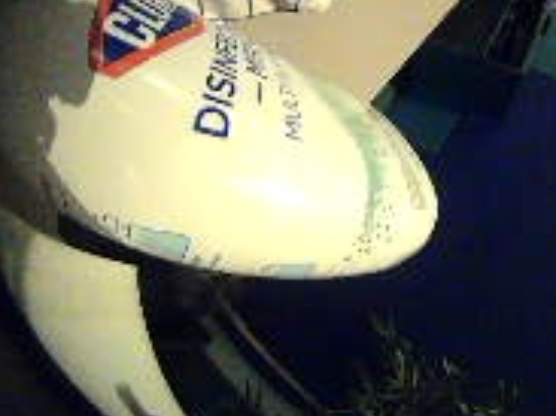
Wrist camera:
**Question:** point x=460, y=241 further from lens than point x=420, y=86
**Answer:** No

**Question:** depth from camera for point x=451, y=247
[inches] Number only.
**Answer:** 39.6

**Question:** Is point x=475, y=192 less than 20 inches out from the lens?
**Answer:** No

